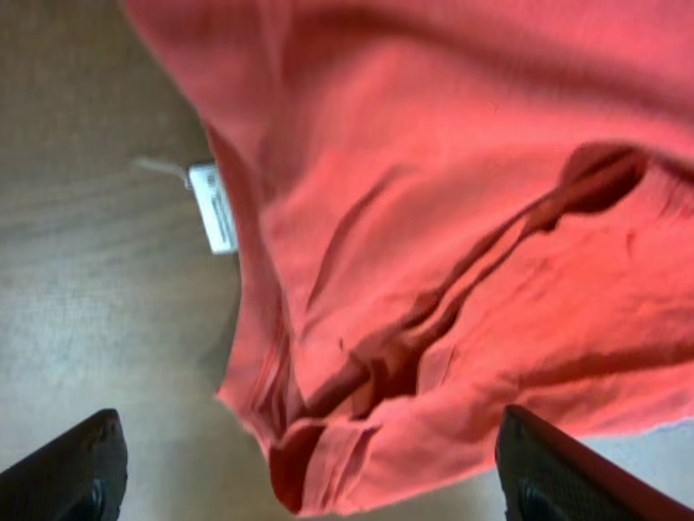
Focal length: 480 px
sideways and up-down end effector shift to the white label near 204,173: 3.6 cm to the left; 3.1 cm up
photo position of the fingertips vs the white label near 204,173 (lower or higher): lower
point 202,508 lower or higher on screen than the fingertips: lower
